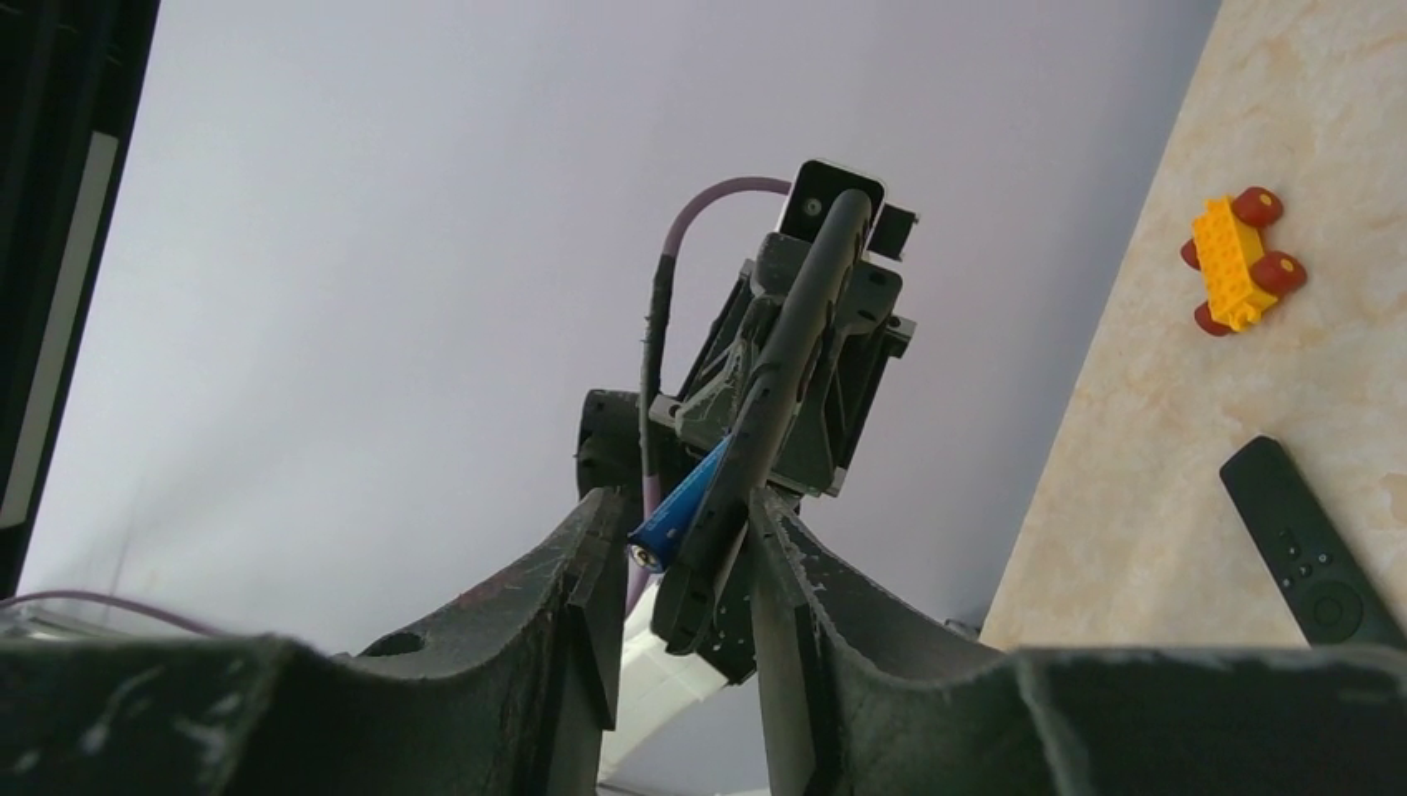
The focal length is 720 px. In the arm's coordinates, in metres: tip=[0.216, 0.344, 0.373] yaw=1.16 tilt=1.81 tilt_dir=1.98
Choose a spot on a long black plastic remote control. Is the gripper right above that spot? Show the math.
Long black plastic remote control: at (1341, 612)
Where the gripper would land: (705, 508)
Gap right in the picture ~ 0.018 m
Gap up in the picture ~ 0.194 m, ignoring height (the point only appears below the landing spot because of the viewpoint)
Picture right, in the arm's axes = (cos(yaw), sin(yaw)) = (cos(1.16), sin(1.16)) = (0.399, 0.917)
Picture up, in the arm's axes = (-sin(yaw), cos(yaw)) = (-0.917, 0.399)
Move = gap right * picture right + gap up * picture up = 0.018 * (0.399, 0.917) + 0.194 * (-0.917, 0.399) = (-0.171, 0.094) m
Goal = tip + move = (0.216, 0.344) + (-0.171, 0.094) = (0.045, 0.438) m
Length of the move = sqrt((-0.171)**2 + 0.094**2) = 0.195 m
Lined up (within 0.02 m)? 0.195 >= 0.02, so no
